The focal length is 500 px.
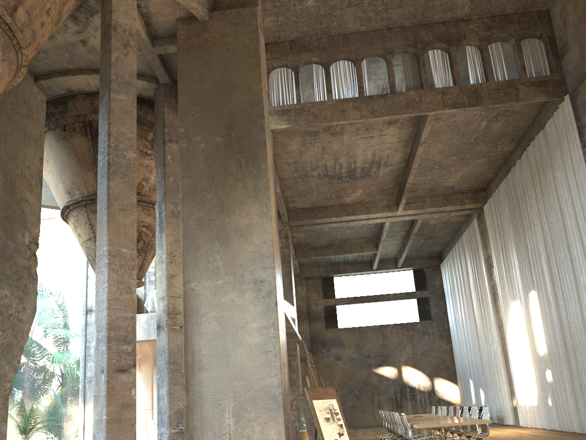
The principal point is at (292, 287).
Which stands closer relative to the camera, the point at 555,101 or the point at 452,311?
the point at 555,101

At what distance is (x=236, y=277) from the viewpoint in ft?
19.0

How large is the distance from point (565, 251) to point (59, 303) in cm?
4554

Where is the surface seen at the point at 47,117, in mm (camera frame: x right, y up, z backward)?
(-3948, 2733, -8079)

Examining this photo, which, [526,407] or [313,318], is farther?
[313,318]

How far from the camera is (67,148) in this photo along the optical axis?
8113 millimetres

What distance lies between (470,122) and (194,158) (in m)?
11.8

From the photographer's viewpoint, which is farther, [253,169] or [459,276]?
[459,276]

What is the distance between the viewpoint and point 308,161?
16978 mm

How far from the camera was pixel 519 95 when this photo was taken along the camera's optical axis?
13.4 meters

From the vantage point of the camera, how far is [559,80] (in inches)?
529

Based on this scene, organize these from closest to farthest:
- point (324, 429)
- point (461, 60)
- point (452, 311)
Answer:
point (324, 429) → point (461, 60) → point (452, 311)

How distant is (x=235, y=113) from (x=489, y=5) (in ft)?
36.2

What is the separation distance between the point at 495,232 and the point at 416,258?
10203mm

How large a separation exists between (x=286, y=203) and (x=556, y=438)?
41.0 feet

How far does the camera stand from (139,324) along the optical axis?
524 inches

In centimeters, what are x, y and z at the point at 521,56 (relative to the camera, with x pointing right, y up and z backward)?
(620, 629, -1368)

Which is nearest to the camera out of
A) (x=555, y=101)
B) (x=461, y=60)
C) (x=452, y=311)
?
(x=555, y=101)

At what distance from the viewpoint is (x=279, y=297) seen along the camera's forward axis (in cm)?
601

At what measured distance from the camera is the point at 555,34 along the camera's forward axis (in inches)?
539

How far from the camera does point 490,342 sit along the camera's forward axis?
21.0 m

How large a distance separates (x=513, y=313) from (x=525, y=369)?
2.03 metres

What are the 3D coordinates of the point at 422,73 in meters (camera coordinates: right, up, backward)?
(3.55, 5.89, -13.82)
